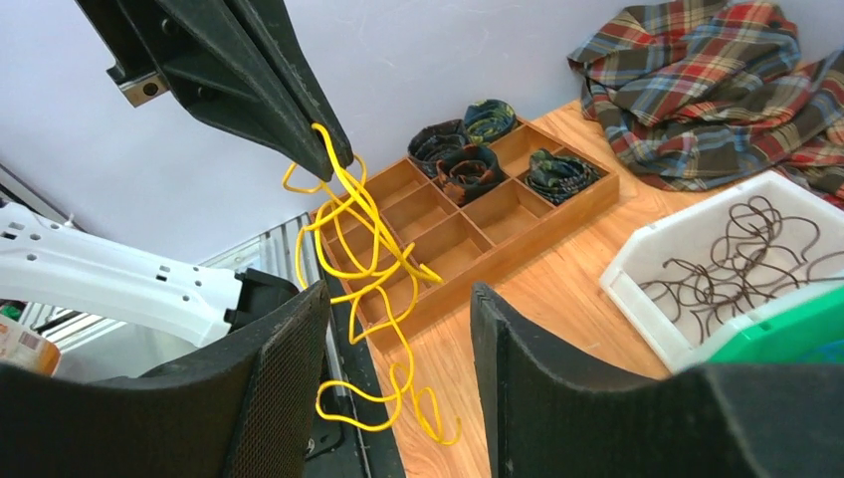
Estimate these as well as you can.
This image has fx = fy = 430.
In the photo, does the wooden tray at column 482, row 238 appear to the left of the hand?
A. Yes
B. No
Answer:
B
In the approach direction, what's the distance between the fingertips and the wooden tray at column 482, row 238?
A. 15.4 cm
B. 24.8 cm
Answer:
B
